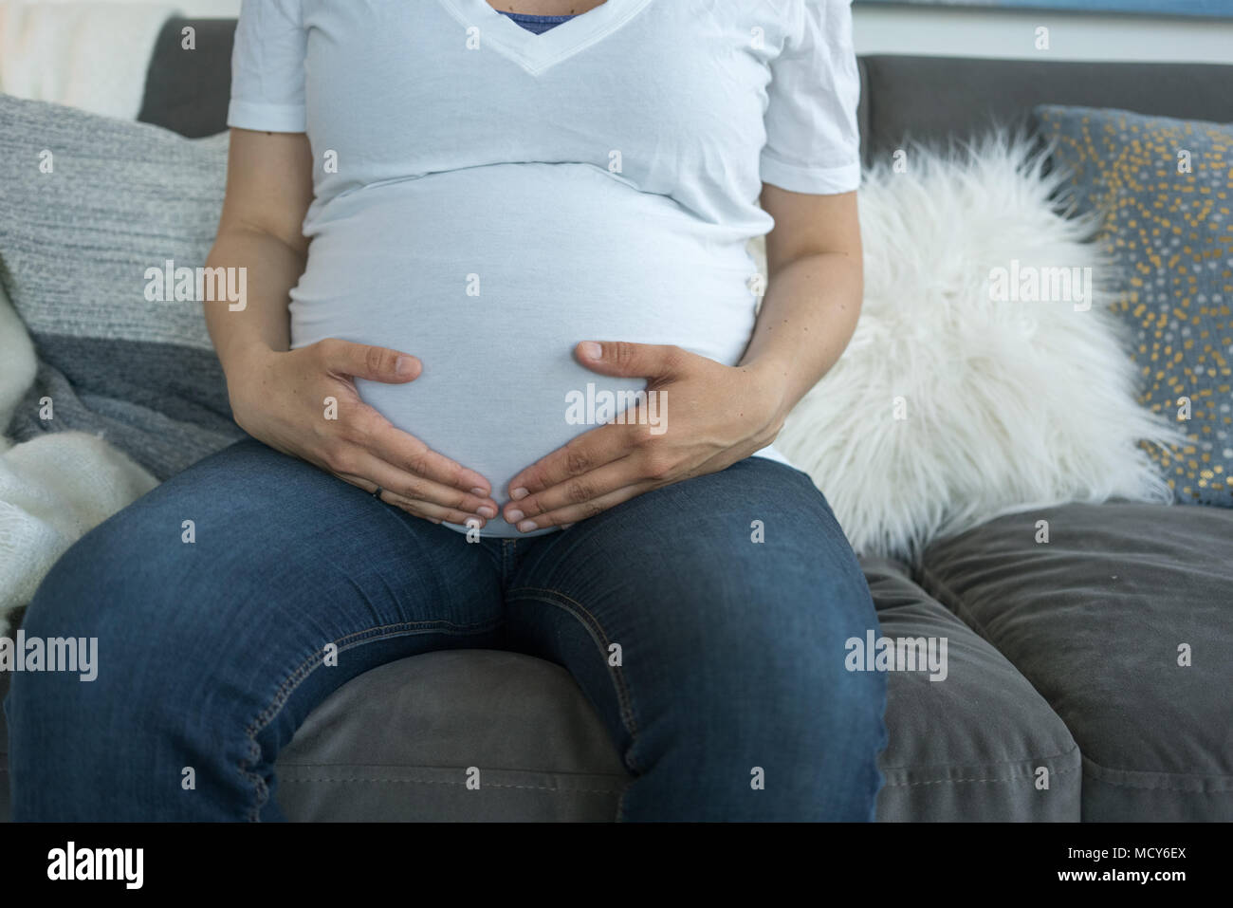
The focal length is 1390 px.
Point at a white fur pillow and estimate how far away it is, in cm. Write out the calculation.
Pixel: (972, 361)
Edge pixels: (953, 532), (998, 136)
Span in pixels = sqrt((998 - 953)**2 + (532 - 136)**2) = 399 px
Real span ~ 40.0 cm
Depth = focal length * real span / span in pixels = 1390 * 40.0 / 399 = 139.3 cm
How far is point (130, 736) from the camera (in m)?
0.865
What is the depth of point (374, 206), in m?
1.087
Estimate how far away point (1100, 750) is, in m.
1.024
